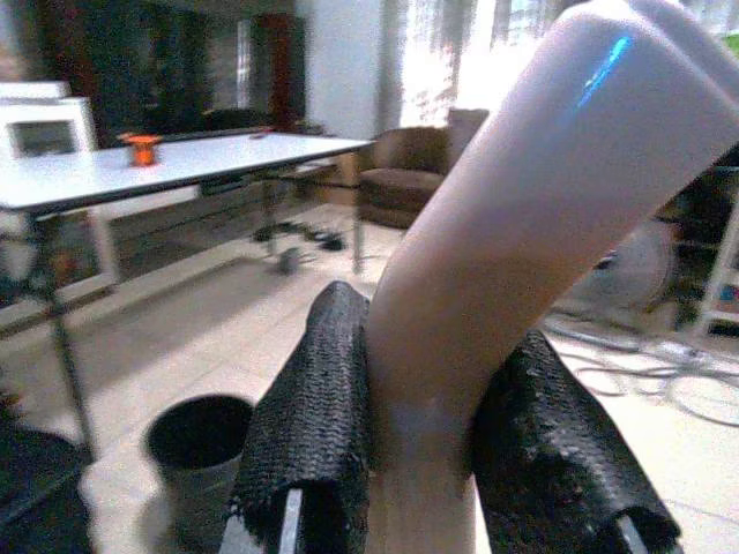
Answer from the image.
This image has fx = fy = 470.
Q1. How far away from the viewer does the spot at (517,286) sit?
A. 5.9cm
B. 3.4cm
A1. A. 5.9cm

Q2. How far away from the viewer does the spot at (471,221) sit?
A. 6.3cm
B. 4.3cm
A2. A. 6.3cm

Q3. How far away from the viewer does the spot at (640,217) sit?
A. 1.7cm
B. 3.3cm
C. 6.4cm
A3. C. 6.4cm

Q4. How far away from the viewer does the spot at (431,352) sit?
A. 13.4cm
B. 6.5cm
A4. B. 6.5cm

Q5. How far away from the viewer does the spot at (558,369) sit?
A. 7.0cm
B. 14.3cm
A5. A. 7.0cm

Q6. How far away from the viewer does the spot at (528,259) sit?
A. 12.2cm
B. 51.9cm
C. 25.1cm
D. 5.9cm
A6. D. 5.9cm

